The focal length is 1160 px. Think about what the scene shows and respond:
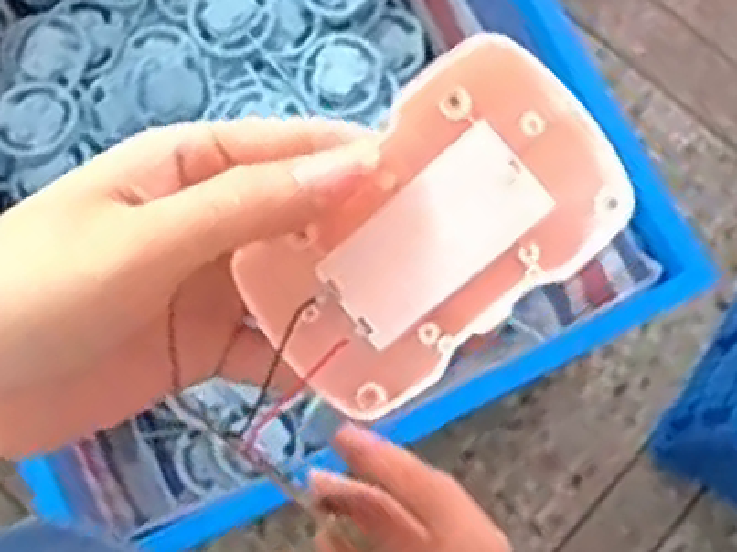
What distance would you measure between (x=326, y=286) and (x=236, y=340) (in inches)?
1.53

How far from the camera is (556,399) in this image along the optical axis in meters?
1.451

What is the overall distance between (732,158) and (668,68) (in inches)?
5.78

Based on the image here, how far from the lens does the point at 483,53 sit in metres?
0.262

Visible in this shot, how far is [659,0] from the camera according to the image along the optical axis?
1565 mm

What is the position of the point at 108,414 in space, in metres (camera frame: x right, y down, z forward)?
(-0.066, 0.035, 0.295)

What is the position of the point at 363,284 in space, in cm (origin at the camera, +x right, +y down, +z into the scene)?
(-0.1, 0.2, 27.4)

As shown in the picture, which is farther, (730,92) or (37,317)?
(730,92)

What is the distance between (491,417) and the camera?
1.443 meters

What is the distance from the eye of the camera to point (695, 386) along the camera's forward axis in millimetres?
1450

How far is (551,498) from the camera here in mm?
1431

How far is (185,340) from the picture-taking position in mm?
297

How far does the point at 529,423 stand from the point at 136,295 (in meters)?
1.224

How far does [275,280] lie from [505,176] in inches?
2.41

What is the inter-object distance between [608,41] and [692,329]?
41.6 cm

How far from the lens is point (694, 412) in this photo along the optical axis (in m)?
1.395

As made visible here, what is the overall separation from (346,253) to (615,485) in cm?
123.6

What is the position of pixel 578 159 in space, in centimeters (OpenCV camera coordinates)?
(4.7, -2.6, 26.3)

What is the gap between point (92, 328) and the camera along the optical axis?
259mm

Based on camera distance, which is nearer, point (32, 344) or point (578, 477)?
point (32, 344)

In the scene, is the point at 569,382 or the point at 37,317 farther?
the point at 569,382
